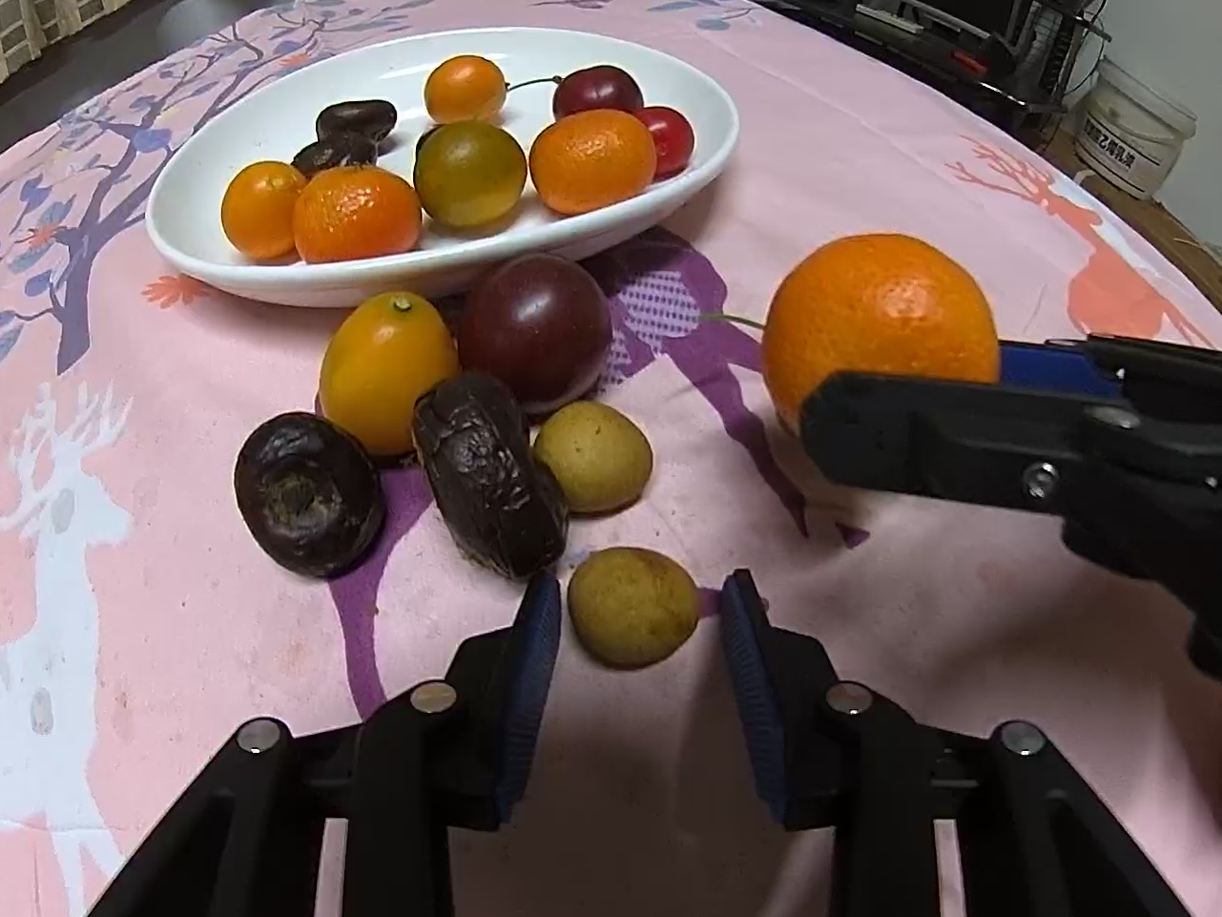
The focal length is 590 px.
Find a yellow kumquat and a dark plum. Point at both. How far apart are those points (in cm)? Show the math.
Yellow kumquat: pixel (385, 370), depth: about 12.2 cm
Dark plum: pixel (533, 327), depth: about 13.5 cm
Difference across the image: about 3.4 cm
Depth difference = 13.5 - 12.2 = 1.3 cm
Total distance = sqrt(difference across the image^2 + depth difference^2) = sqrt(3.4^2 + 1.3^2) = 3.6 cm
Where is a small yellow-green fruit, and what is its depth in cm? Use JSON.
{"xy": [633, 606], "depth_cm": 10.9}
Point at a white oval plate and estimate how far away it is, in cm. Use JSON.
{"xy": [199, 237], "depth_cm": 17.4}
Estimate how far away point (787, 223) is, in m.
0.222
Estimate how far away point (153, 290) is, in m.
0.171
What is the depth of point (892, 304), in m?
0.088
